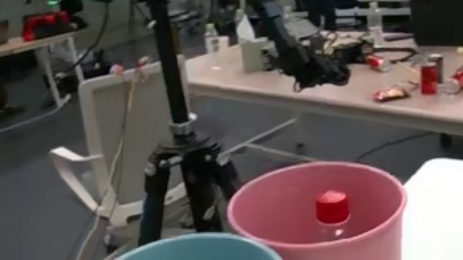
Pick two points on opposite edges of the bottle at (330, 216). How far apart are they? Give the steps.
Physical size ~ 3.2 cm
Opposite edges: (316, 216), (349, 216)
Size in the image = 349 - 316 = 33 px
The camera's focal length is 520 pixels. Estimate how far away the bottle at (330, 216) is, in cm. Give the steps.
Depth = focal length * physical size / size in the image = 520 * 3.2 / 33 = 50.4 cm
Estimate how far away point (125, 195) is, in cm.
204.4
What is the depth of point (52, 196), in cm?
323.8
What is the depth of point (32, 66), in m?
6.18
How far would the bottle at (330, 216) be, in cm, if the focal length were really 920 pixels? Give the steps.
Depth = focal length * physical size / size in the image = 920 * 3.2 / 33 = 89.2 cm
